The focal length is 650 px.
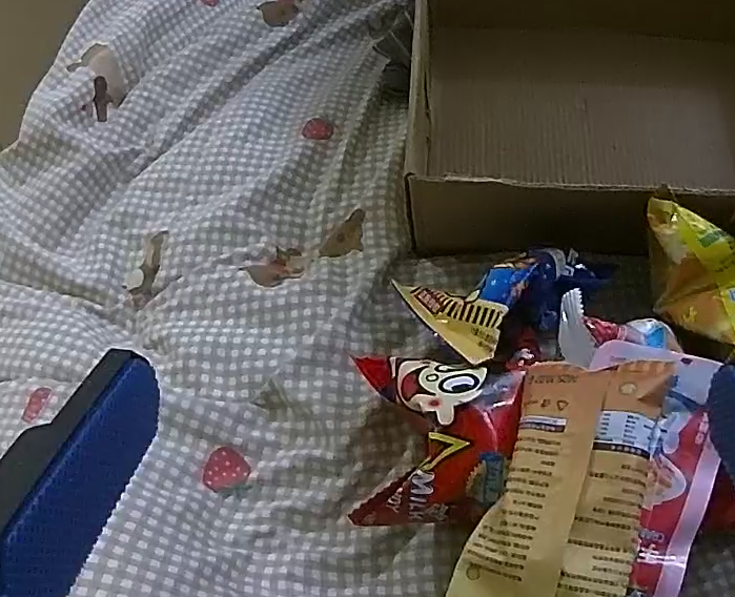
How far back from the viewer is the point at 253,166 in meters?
0.406

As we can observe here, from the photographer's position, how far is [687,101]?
393 mm

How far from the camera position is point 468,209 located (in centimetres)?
30.8

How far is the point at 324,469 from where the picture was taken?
0.934 feet

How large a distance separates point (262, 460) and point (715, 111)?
14.34 inches

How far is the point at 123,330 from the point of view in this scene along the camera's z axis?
353mm

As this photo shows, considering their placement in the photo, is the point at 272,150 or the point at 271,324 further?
the point at 272,150

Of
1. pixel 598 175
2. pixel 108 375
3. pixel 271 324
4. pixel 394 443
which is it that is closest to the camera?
pixel 108 375

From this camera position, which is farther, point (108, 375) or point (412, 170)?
point (412, 170)

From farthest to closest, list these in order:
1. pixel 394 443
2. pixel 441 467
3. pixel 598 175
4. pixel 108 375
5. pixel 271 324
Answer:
pixel 598 175 > pixel 271 324 > pixel 394 443 > pixel 441 467 > pixel 108 375

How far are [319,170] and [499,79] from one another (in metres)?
0.138

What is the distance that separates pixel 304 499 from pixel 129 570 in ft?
0.275

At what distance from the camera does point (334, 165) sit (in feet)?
1.342

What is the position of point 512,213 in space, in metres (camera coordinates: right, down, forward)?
(0.071, -0.041, 0.308)

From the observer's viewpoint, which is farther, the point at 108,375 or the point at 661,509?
the point at 661,509

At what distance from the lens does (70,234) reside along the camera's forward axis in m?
0.390

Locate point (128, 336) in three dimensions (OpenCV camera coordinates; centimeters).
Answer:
(-13.4, 2.5, 34.7)

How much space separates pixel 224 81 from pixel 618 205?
0.308 metres

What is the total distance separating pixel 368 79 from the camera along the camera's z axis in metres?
0.465

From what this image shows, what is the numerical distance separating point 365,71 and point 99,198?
0.721 feet

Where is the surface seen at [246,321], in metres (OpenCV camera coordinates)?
(-0.064, 0.013, 0.339)

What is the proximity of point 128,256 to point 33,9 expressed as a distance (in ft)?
1.892

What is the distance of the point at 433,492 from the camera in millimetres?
230
